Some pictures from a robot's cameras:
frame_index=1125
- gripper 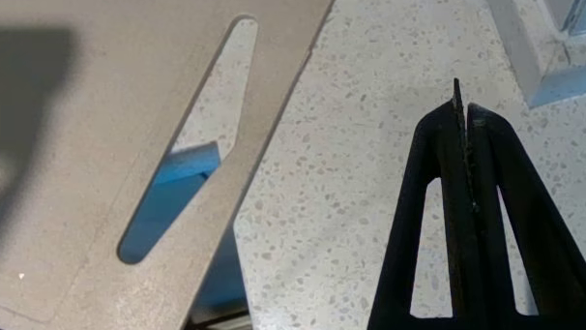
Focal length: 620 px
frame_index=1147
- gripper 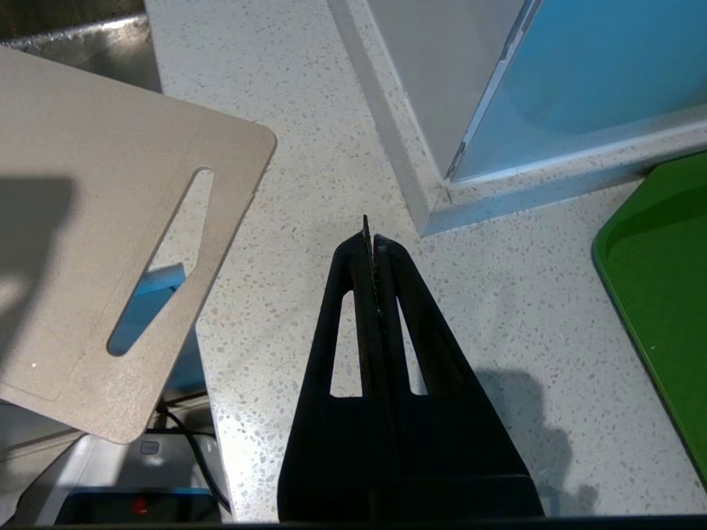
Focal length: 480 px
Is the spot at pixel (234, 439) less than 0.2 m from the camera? No
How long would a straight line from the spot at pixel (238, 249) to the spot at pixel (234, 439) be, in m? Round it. 0.13
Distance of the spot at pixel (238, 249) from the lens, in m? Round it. 0.34
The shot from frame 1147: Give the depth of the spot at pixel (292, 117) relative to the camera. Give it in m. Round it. 0.39
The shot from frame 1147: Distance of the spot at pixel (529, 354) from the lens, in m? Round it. 0.34
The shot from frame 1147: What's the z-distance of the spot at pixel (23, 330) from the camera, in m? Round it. 0.30
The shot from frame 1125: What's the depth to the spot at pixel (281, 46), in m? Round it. 0.37
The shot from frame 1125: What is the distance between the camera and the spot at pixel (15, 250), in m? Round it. 0.34
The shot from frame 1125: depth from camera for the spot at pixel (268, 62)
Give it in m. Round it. 0.36
